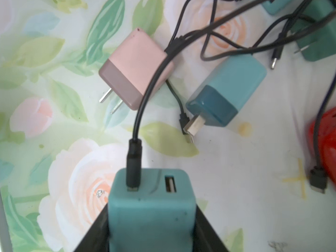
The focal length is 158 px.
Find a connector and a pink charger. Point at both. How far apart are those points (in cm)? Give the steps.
Connector: at (318, 182), depth ≈ 12.6 cm
Pink charger: at (136, 70), depth ≈ 10.9 cm
Offset across the image ≈ 16.5 cm
Depth offset = 12.6 − 10.9 = 1.7 cm
Total distance = √(offset across the image² + depth offset²) = √(16.5² + 1.7²) = 16.6 cm
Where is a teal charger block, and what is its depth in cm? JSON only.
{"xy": [149, 214], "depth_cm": 6.9}
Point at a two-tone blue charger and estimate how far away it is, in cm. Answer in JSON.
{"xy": [225, 91], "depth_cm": 9.6}
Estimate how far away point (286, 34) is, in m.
0.13
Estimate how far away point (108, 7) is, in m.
0.14
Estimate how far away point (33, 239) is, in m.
0.15
